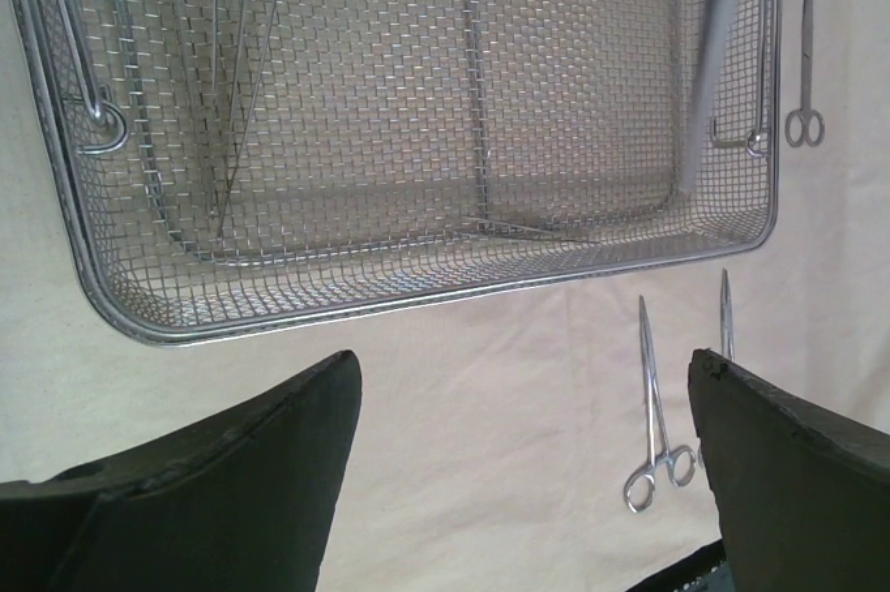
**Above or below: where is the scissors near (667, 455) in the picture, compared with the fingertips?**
Below

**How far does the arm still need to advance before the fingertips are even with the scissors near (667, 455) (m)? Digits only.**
0.093

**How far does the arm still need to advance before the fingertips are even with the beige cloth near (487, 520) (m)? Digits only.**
0.030

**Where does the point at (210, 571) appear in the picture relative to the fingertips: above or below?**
Below

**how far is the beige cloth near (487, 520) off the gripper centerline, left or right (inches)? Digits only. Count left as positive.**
1.0

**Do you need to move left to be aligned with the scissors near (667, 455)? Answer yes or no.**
No

